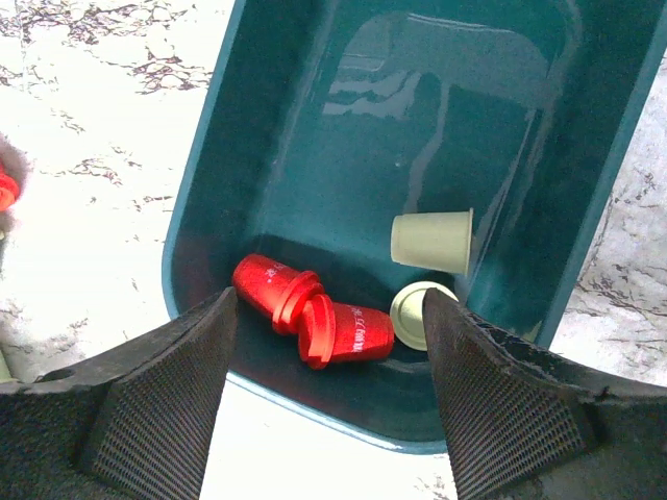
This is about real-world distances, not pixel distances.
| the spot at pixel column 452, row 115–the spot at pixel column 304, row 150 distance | 82 millimetres. |
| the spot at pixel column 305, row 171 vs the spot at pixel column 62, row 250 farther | The spot at pixel column 62, row 250. |
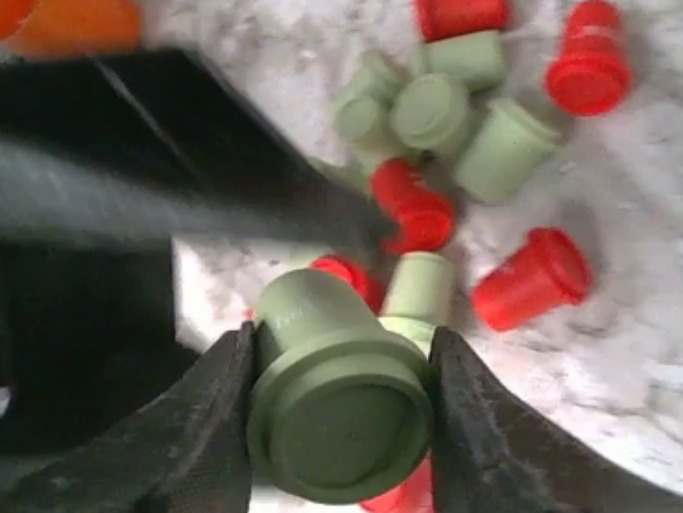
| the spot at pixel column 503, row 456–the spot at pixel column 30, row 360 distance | 135 millimetres. |
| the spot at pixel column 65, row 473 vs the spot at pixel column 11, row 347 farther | The spot at pixel column 11, row 347. |
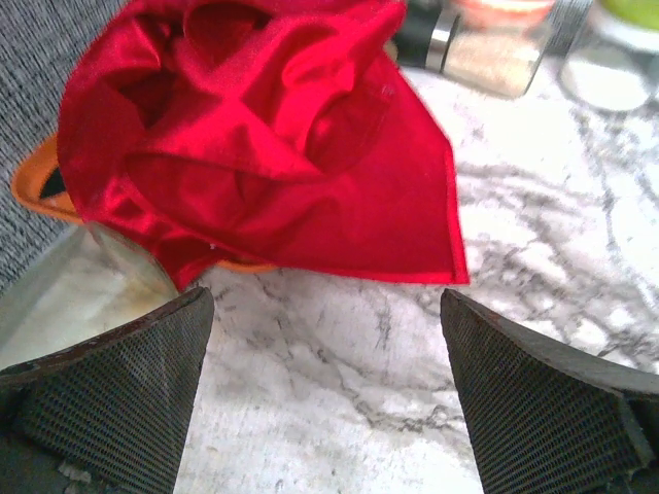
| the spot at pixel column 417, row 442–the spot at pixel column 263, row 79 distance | 227 millimetres. |
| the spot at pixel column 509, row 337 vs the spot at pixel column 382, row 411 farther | The spot at pixel column 382, row 411. |
